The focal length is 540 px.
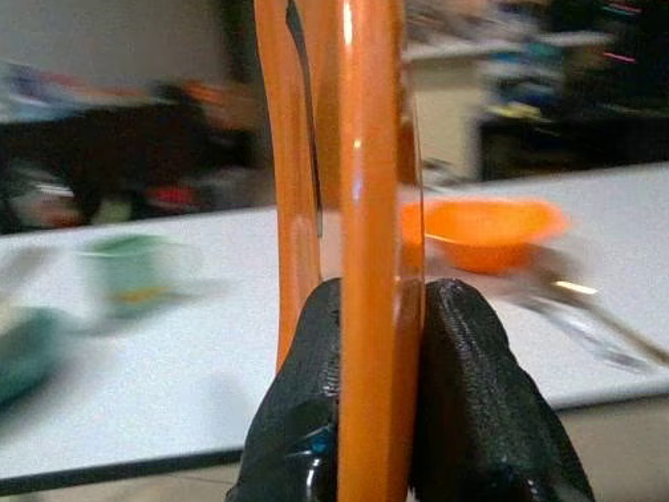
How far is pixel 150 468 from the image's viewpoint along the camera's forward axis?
365mm

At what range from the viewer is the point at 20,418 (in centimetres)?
42.8

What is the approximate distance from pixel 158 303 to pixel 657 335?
0.50 meters

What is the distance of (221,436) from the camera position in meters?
0.38

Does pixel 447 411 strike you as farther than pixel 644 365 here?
No

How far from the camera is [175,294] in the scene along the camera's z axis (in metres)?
0.65

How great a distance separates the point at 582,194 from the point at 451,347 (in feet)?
3.06

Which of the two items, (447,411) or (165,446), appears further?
(165,446)

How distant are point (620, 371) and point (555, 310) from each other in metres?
0.11

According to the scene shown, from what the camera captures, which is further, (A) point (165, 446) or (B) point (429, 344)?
(A) point (165, 446)

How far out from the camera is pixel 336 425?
0.06m

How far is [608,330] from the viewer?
46.7 centimetres

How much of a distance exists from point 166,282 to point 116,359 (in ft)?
0.43

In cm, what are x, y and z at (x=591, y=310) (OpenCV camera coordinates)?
(24.5, 5.6, 50.1)

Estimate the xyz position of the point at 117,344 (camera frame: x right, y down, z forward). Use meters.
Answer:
(-0.215, 0.093, 0.536)

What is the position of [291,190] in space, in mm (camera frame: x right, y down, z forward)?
(-14, -19, 173)

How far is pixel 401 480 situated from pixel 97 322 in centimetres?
59.6

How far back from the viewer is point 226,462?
37.1 centimetres

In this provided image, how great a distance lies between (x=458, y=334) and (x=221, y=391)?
395 mm

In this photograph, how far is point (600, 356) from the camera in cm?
43.3

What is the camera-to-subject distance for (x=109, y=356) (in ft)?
1.68
